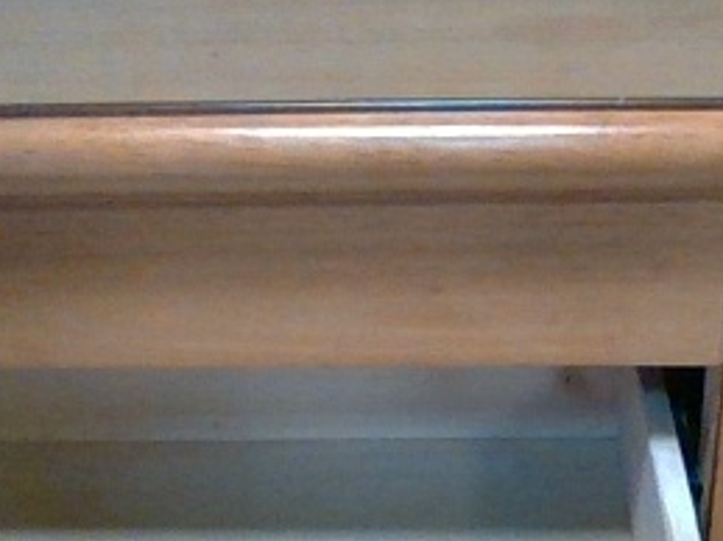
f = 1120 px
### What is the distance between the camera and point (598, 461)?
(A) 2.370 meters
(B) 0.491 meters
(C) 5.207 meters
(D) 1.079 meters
(B)

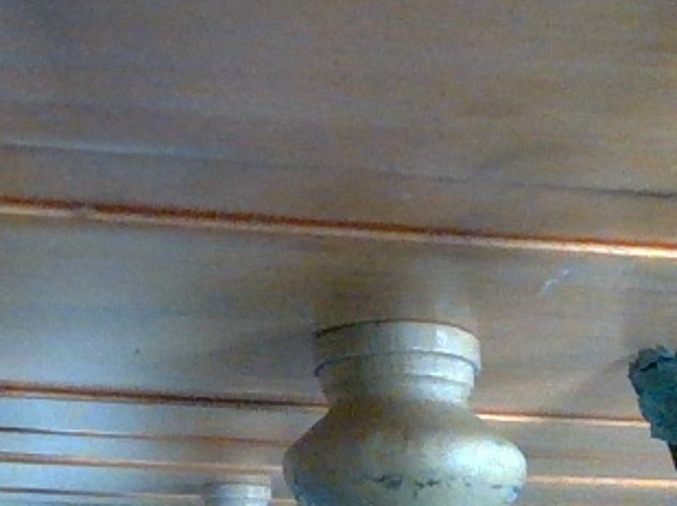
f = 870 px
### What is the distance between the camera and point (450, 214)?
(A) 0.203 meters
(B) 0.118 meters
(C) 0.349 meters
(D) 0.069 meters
(D)

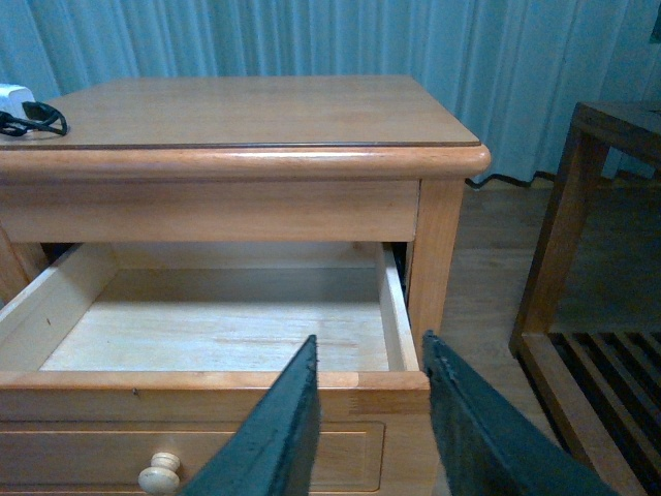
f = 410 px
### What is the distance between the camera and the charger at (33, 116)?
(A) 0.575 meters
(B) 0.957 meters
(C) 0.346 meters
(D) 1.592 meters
(C)

